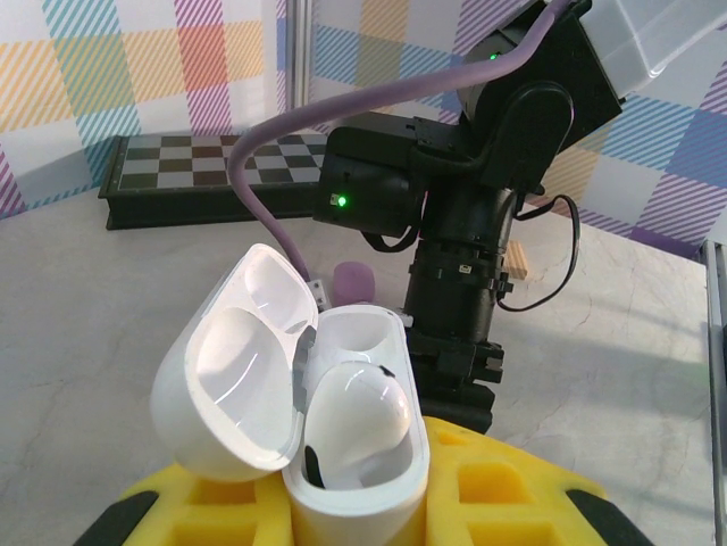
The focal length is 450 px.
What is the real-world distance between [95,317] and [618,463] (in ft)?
1.456

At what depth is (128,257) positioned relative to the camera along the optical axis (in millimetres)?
466

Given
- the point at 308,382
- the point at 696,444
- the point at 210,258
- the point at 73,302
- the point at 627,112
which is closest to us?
the point at 308,382

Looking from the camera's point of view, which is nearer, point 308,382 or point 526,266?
point 308,382

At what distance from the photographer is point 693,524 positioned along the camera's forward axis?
29.8 cm

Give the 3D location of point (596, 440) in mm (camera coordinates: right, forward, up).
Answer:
(186, 343, -129)

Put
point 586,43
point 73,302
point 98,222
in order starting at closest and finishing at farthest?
point 586,43
point 73,302
point 98,222

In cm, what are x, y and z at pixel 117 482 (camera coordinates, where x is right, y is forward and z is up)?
(-15.3, 28.1, -13.3)

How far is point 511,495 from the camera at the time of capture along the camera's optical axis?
65mm

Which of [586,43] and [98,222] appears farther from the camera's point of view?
[98,222]

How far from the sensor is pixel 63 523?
0.260 meters

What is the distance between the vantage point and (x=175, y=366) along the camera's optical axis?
5.4 centimetres

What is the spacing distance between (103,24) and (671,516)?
74.8 cm

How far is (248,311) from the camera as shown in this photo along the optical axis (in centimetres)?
7.5

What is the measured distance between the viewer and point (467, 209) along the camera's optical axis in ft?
0.870

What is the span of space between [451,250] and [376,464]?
22.3cm

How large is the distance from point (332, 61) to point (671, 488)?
0.802 meters

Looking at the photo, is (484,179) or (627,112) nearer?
(484,179)

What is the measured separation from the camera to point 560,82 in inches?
8.33

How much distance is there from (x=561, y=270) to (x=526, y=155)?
34.9 cm

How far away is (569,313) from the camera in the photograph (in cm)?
46.6

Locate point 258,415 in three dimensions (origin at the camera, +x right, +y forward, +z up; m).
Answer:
(-0.013, 0.060, -0.019)

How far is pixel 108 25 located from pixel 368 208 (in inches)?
19.91
